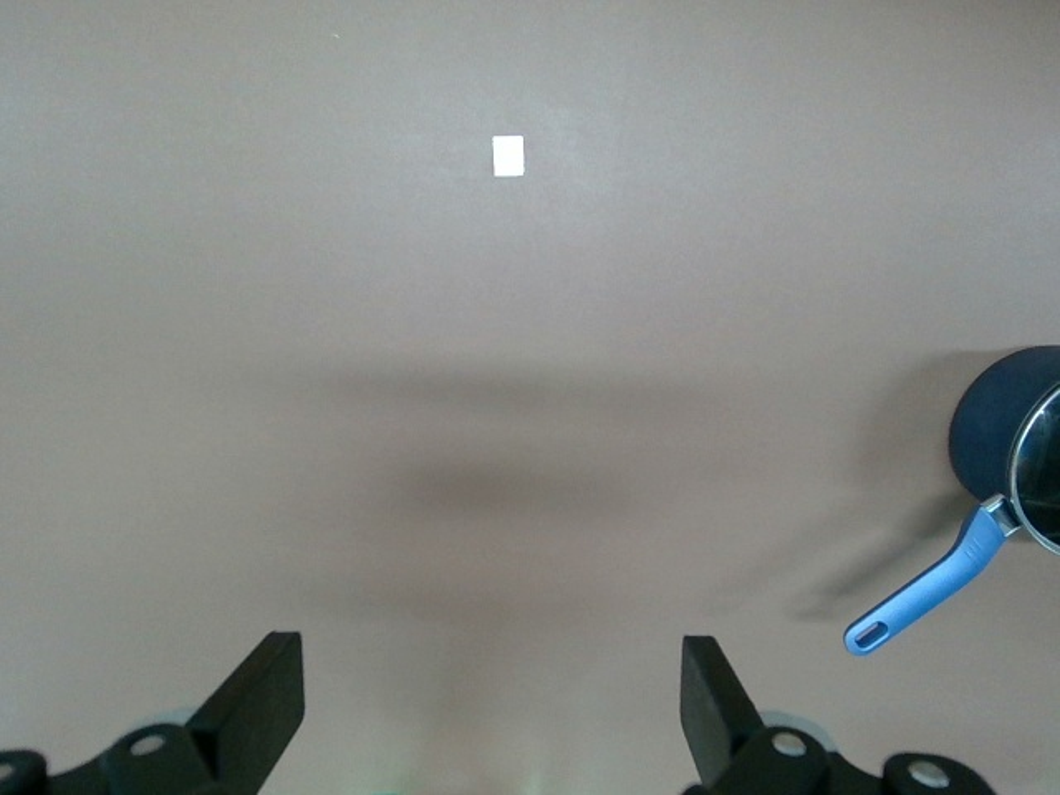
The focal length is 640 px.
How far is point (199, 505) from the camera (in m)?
0.591
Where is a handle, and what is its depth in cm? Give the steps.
Pixel: (984, 530)
Endpoints: (856, 653), (1008, 512)
Span in the image = sqrt((1008 - 856)^2 + (653 - 512)^2) = 207 px
Physical span: about 17.2 cm
Distance = focal length * physical span / span in the image = 640 * 17.2 / 207 = 53.2 cm
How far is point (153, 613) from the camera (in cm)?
61.7
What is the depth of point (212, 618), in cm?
61.9
